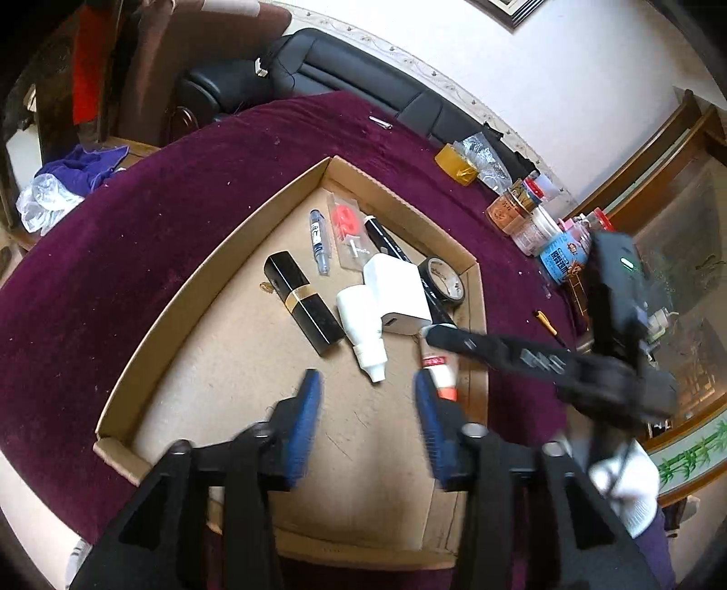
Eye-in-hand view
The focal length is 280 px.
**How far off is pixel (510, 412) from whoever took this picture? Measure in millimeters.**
264

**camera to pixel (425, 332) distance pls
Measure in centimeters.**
22.4

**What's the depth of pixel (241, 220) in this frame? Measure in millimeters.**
202

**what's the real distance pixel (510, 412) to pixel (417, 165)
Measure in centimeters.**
45.8

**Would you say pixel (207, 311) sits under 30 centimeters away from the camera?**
yes

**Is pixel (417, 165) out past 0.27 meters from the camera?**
yes

